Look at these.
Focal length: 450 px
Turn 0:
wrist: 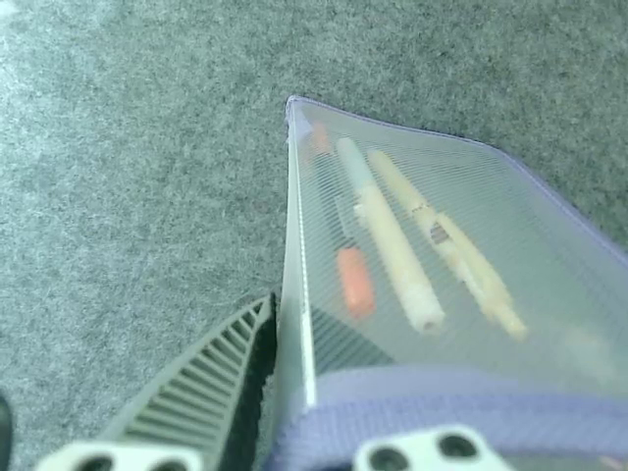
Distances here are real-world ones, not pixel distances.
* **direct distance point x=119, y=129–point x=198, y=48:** 6 cm
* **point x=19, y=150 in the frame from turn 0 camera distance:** 22 cm
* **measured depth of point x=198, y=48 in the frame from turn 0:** 21 cm
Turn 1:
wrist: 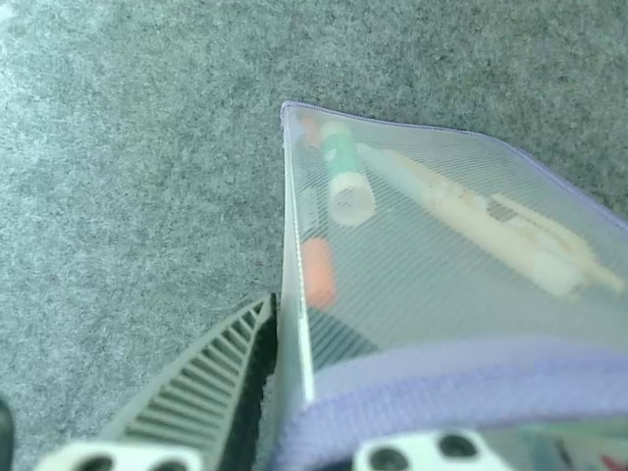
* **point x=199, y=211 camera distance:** 24 cm
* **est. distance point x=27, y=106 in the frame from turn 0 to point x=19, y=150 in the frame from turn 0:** 2 cm
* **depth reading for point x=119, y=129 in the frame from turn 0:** 22 cm
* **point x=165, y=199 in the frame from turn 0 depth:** 23 cm
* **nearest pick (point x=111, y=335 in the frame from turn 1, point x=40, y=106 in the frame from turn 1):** point x=40, y=106 in the frame from turn 1
